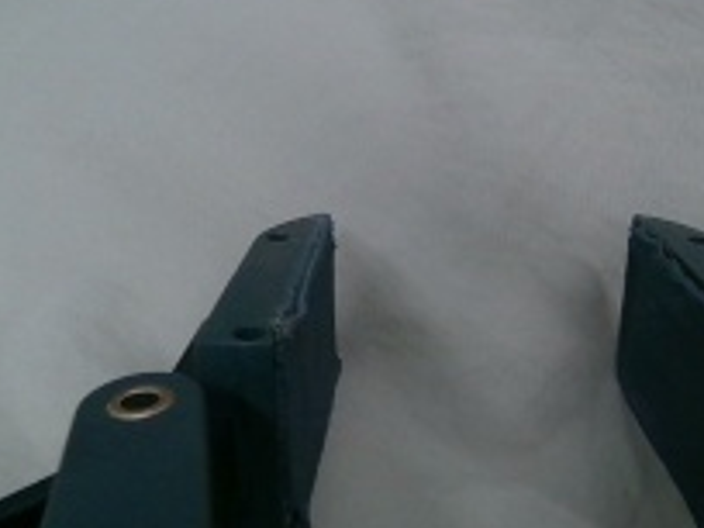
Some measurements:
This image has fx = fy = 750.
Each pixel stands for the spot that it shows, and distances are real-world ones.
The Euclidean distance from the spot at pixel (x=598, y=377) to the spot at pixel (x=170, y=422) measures 2.2 inches.
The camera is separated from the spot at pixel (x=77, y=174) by 5.1 inches.
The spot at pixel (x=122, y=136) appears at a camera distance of 5.2 inches.
